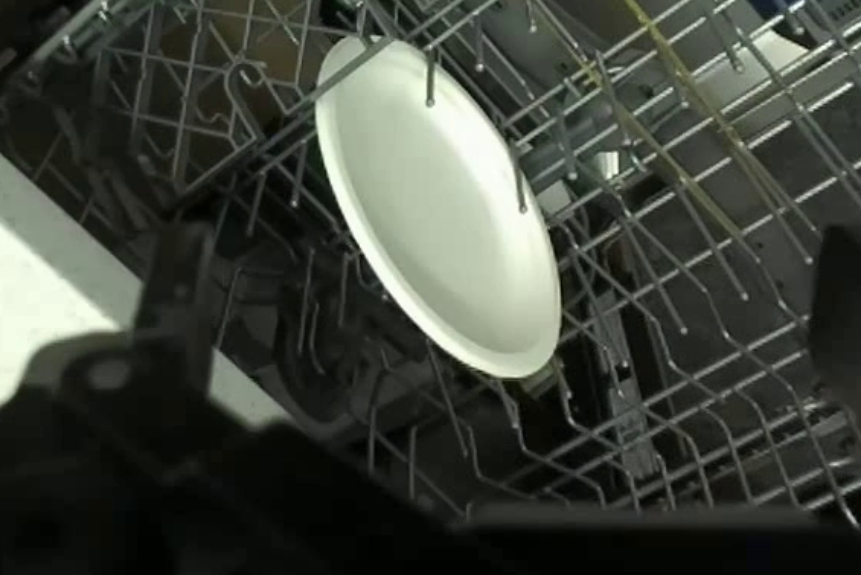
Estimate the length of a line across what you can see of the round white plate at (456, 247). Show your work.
True size ≈ 16.1 cm
Edges: (363, 63), (526, 375)
Size in pixels = √((526 - 363)² + (375 - 63)²) = 352 px
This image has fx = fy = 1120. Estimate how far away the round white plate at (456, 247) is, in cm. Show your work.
Depth = focal length · true size / size in pixels = 1120 · 16.1 / 352 = 51.2 cm
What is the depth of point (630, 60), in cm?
64.0
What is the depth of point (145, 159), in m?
0.511
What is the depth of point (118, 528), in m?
0.115
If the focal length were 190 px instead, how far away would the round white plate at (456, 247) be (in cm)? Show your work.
Depth = focal length · true size / size in pixels = 190 · 16.1 / 352 = 8.7 cm
